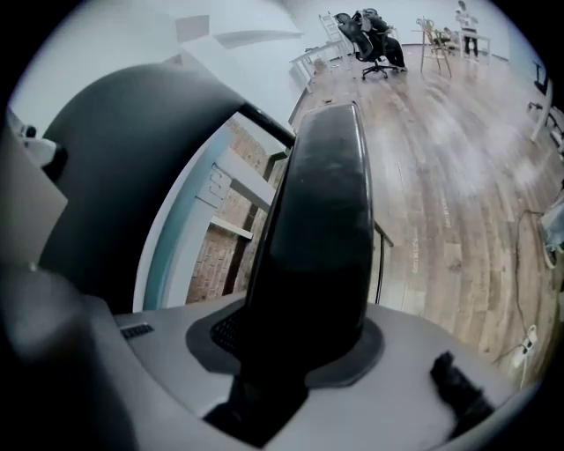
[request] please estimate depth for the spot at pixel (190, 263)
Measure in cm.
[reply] 19.5
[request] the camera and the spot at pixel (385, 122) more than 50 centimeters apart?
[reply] yes
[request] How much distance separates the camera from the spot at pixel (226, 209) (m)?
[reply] 1.007
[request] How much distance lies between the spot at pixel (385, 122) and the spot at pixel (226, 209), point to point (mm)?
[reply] 1587
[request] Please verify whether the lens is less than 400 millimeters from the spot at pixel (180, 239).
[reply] yes
